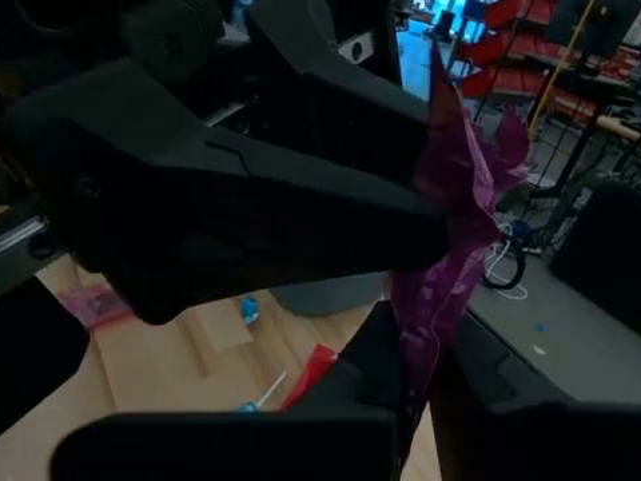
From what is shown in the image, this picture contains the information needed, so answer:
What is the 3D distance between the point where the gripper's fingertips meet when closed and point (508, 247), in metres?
2.582

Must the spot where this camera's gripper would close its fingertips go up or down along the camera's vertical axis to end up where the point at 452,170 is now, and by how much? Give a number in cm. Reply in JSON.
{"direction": "up", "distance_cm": 3.3}

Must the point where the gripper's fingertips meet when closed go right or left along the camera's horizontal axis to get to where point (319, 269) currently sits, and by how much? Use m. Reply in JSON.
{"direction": "left", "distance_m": 0.021}

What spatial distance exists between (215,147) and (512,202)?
3176mm

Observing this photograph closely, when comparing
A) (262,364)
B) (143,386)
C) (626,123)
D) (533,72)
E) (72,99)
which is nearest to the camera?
(72,99)

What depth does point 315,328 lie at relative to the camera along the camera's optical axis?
48.9 cm

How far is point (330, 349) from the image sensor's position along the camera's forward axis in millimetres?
464

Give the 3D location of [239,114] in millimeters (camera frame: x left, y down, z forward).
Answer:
(24, -38, 135)

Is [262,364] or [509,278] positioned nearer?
[262,364]

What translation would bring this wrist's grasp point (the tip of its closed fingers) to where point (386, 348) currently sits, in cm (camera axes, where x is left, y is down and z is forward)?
(0.9, 0.0, -3.1)

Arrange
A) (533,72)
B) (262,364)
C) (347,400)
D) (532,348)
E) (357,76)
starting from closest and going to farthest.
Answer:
(347,400), (357,76), (262,364), (532,348), (533,72)

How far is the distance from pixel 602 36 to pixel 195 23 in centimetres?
306.5

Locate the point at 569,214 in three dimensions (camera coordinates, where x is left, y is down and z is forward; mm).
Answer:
(-1597, -167, 2637)

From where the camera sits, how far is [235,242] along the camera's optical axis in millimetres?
92

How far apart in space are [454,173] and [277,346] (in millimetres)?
395

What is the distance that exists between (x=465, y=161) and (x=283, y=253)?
0.135ft

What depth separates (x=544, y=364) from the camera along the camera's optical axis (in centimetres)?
177.8

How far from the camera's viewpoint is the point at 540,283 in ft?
7.559

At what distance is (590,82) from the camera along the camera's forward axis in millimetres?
2427

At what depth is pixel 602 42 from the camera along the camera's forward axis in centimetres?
242.8

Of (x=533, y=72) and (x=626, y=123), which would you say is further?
(x=533, y=72)

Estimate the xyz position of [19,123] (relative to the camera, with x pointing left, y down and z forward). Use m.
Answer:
(0.054, -0.021, 0.083)

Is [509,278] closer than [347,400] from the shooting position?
No

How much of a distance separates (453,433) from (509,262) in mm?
2518

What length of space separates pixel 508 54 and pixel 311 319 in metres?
3.537

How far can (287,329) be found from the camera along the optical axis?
478 mm

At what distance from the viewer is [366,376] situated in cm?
6.7
